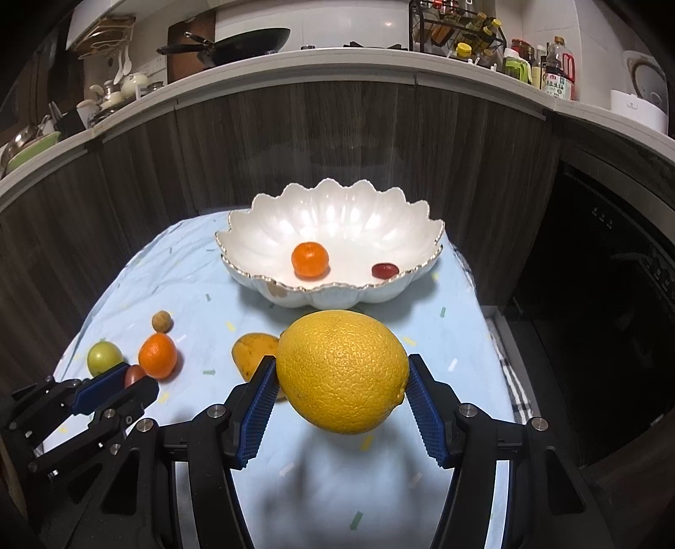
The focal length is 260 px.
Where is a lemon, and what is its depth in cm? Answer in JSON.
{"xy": [341, 362], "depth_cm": 9.2}
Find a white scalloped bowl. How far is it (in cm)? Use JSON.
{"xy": [364, 227], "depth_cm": 40.4}
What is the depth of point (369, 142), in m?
0.519
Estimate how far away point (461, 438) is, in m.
0.064
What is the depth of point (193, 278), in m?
0.333
